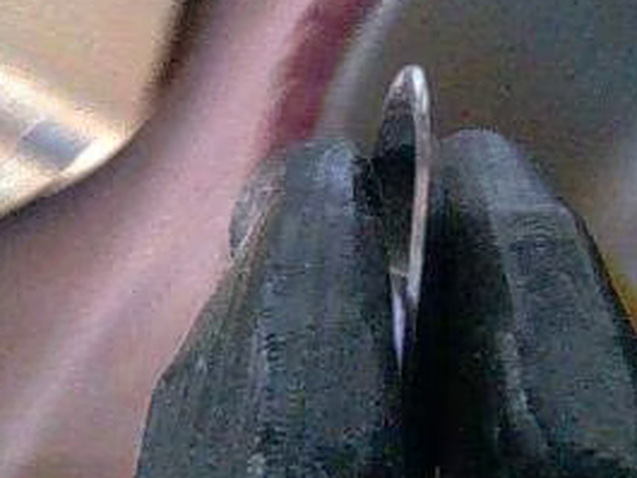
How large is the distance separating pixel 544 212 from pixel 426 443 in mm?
20

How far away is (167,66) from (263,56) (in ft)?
0.22

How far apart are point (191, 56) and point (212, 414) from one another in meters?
0.32

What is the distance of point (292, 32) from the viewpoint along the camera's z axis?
320 mm

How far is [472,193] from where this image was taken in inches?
3.13

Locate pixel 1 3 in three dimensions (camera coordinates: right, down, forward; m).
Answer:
(-0.103, -0.076, 0.302)

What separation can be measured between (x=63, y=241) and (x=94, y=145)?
70mm

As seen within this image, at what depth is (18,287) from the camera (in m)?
0.40

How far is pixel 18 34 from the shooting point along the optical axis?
0.30 metres

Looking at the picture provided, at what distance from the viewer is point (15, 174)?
1.146 ft

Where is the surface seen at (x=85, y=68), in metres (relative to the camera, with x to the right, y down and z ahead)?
(-0.079, -0.058, 0.319)

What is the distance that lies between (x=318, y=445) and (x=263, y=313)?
0.036ft

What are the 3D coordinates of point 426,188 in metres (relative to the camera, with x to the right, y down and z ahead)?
(0.009, -0.004, 0.081)

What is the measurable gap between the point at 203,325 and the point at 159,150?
29.1cm

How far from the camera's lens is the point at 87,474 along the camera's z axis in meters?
0.30

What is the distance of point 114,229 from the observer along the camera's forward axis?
0.36 m

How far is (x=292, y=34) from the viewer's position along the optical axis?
12.57 inches

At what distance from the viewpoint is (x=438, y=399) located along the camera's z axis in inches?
2.92
